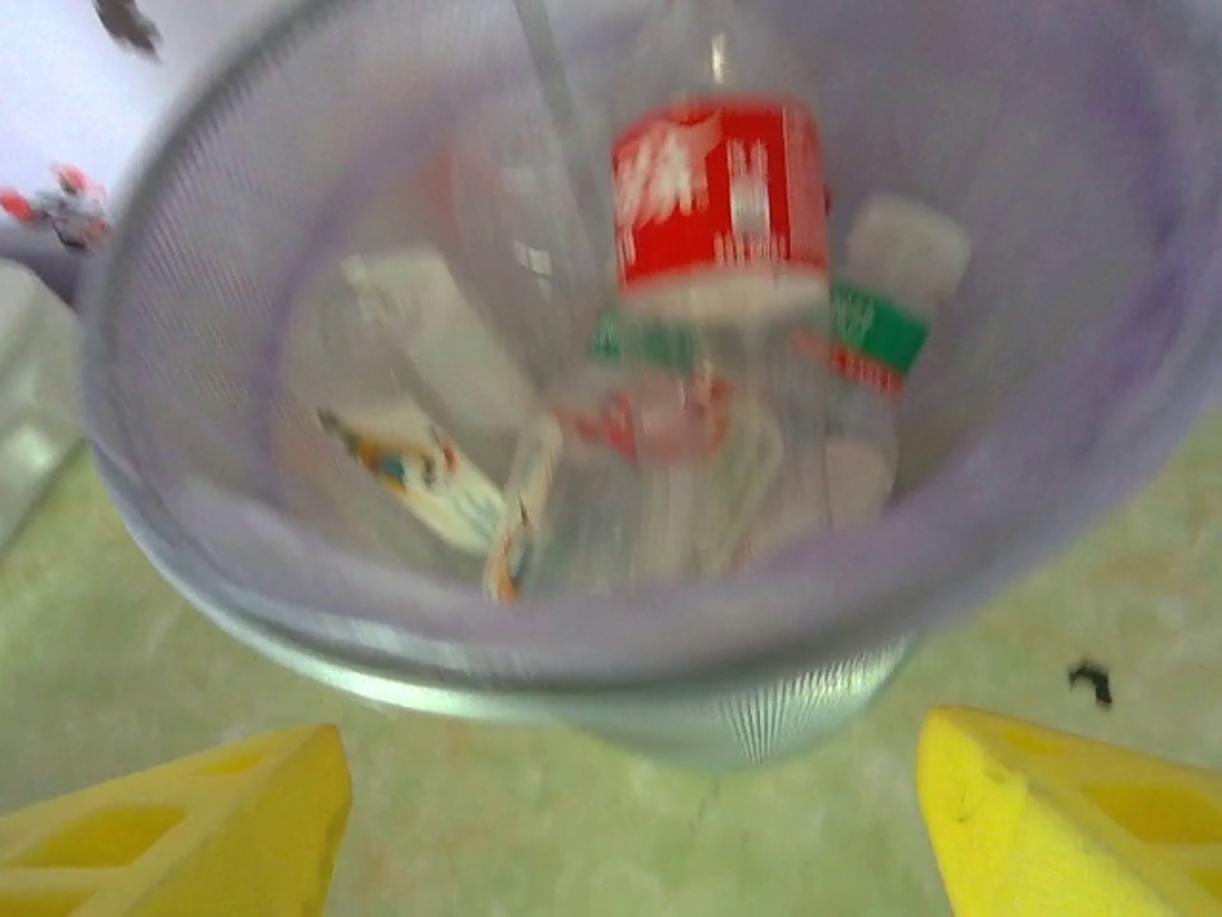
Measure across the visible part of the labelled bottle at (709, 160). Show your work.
Real span ≈ 5.8 cm
Opposite edges: (613, 164), (821, 157)
Apparent span = √((821 − 613)² + (164 − 157)²) = 208 px
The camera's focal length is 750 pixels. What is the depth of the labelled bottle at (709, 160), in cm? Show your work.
Distance = focal length × real span ÷ apparent span = 750 × 5.8 ÷ 208 = 20.9 cm
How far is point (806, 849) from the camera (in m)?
0.334
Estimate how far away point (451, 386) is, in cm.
23.5
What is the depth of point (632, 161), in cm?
20.5
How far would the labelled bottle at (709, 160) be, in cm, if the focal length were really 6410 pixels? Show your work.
Distance = focal length × real span ÷ apparent span = 6410 × 5.8 ÷ 208 = 178.7 cm
